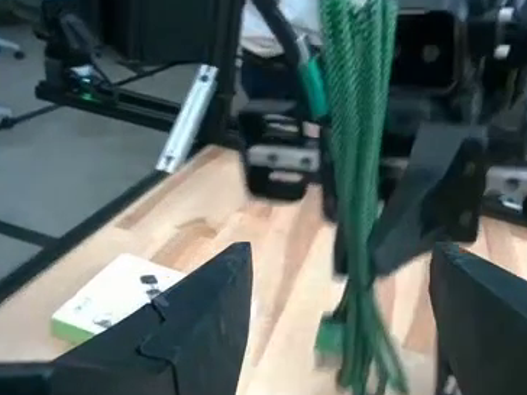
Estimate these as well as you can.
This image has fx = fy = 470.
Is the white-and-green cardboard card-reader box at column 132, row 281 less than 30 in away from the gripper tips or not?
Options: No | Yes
Yes

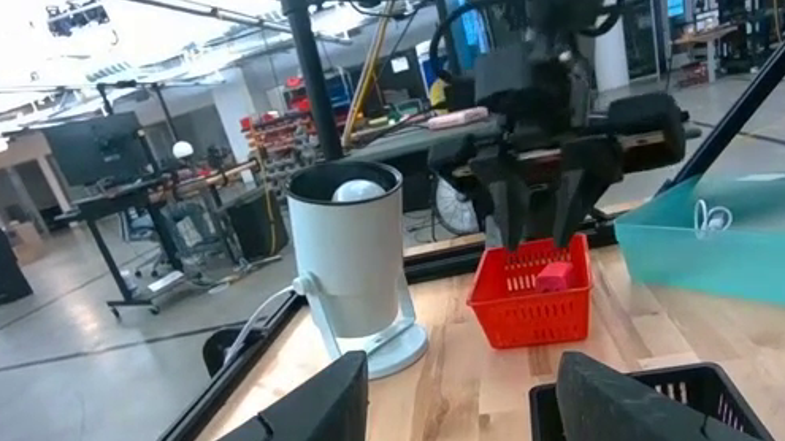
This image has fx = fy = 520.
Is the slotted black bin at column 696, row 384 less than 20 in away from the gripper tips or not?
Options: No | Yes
Yes

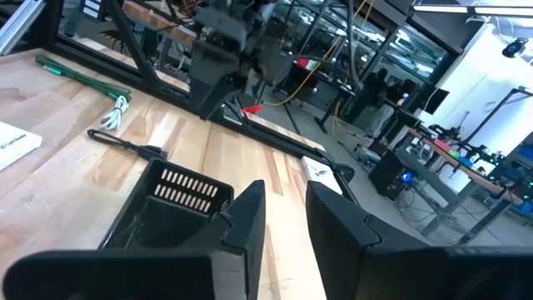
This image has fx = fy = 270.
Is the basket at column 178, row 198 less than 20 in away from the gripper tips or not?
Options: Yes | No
Yes

